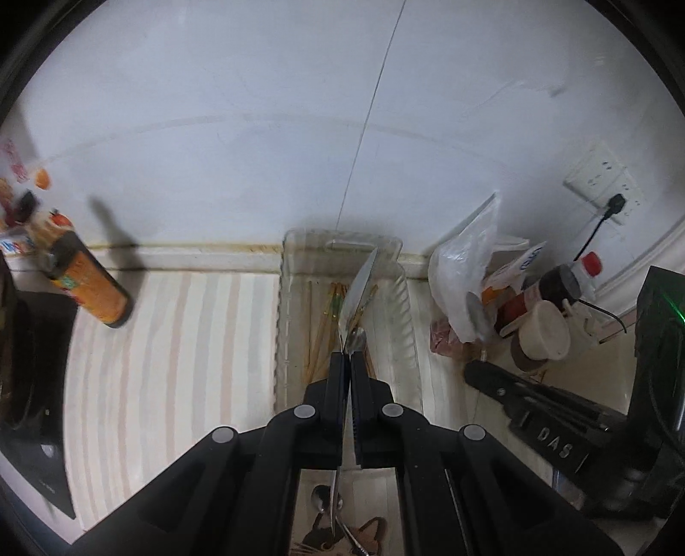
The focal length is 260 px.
<question>Camera-wise, the lidded tub at (544,338) or pixel (221,300), which is closer? Reply in plain English.</question>
<answer>It looks like the lidded tub at (544,338) is nearer.</answer>
<question>How far from the camera would you say the plastic bag at (467,274) is? Reply in plain English.</question>
<answer>It's roughly 286 mm from the lens.</answer>
<question>Camera-to-pixel (529,158) range? Reply in plain English.</question>
<answer>Around 202 mm.</answer>
<question>Who is nearer to the camera, pixel (506,457) or the striped counter at (171,364)? Reply in plain English.</question>
<answer>Closer: pixel (506,457)</answer>
<question>Report the point-to-point distance between pixel (506,457) and pixel (223,444). Reply in plain English.</question>
<answer>I'd say 77 mm.</answer>
<question>Which is closer to where the photo was taken from, pixel (223,444) or pixel (564,341)? Reply in plain English.</question>
<answer>pixel (223,444)</answer>
